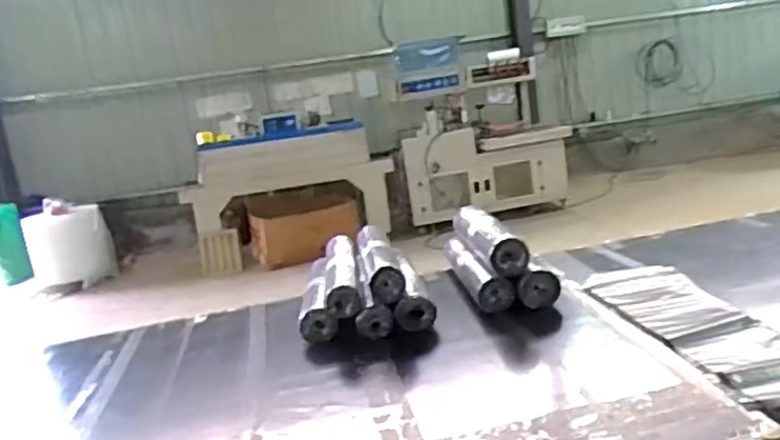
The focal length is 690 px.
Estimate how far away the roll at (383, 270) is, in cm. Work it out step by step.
Opposite edges: (365, 225), (394, 304)
Physical size ≈ 22.2 cm
Size in pixels = √((394 − 365)² + (304 − 225)²) = 84 px
Distance = focal length × physical size ÷ size in pixels = 690 × 22.2 ÷ 84 = 182.4 cm
